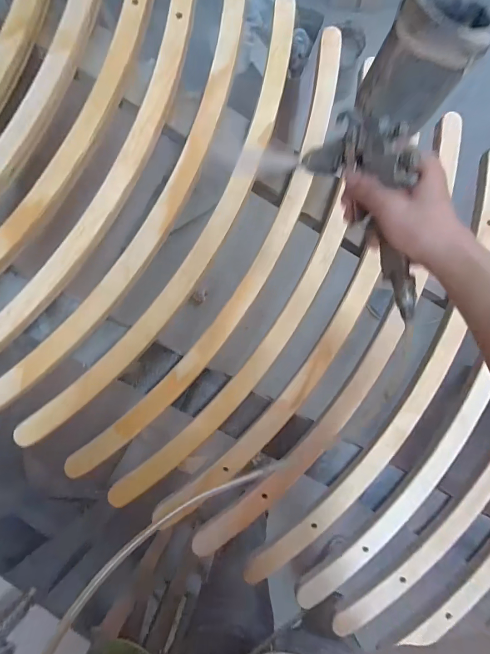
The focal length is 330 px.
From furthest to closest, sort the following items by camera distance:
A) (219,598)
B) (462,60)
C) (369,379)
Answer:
(219,598)
(369,379)
(462,60)

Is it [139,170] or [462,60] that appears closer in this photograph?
[462,60]

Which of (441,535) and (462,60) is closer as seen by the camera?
(462,60)

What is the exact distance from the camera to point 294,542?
55.2 cm

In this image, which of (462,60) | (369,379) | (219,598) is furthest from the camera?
(219,598)

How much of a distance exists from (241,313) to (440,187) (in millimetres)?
343

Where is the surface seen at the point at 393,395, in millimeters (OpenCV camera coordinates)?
(270, 125, 582)

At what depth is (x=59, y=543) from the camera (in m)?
0.87

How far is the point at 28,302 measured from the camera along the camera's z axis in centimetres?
54.7

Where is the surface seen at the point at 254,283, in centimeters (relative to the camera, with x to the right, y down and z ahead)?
(1.6, -7.4, 56.9)

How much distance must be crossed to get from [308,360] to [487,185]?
0.46m

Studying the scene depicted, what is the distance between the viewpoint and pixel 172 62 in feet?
1.91

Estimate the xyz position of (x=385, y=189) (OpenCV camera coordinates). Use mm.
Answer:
(129, -125, 301)

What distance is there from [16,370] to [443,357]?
0.73m

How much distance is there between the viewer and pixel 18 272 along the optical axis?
58.2cm

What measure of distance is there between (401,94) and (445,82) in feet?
0.11

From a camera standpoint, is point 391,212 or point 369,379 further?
point 369,379

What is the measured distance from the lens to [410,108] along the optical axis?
0.30 m

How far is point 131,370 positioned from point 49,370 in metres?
0.13

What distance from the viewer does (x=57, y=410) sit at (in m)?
0.54

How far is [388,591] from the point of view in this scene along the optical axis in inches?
21.34

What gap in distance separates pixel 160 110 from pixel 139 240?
0.771ft

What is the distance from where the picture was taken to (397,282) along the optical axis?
1.138 feet
